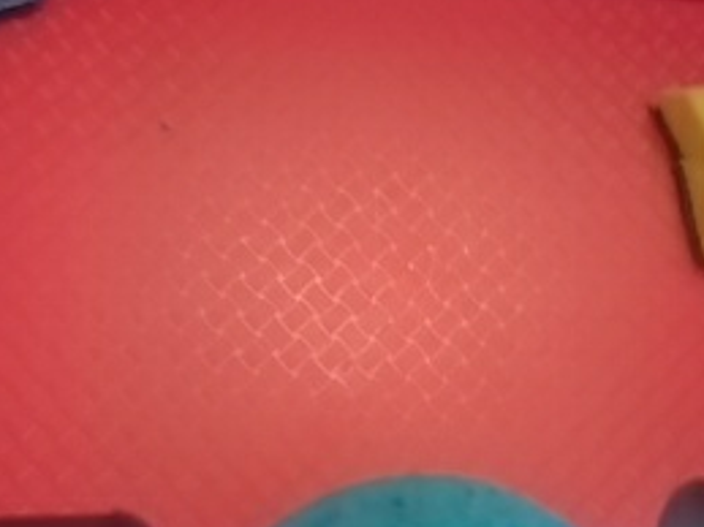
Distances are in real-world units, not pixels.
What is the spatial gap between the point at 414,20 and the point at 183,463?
0.162 meters

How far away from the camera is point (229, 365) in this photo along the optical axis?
0.280 m

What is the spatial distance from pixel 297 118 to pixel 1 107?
0.310 ft

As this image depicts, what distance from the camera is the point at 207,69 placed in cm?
29.3

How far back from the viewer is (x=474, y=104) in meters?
0.299

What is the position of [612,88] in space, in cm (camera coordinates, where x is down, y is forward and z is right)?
(-6.0, 30.5, 9.0)

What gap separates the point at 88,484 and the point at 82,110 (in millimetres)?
117

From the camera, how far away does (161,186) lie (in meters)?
0.286

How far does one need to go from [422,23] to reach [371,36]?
18 mm

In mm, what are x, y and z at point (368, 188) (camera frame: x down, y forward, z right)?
(-24, 292, 5)

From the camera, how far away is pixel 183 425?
0.904ft

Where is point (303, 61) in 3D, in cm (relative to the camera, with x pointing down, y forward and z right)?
(-6.7, 29.6, -1.6)

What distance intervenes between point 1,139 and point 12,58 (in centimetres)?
2.7

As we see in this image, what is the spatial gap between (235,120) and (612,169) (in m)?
0.127

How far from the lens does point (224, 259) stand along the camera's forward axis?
0.284 meters

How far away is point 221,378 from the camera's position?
27.9cm

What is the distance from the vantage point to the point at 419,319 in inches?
11.30

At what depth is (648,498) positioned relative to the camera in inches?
11.22
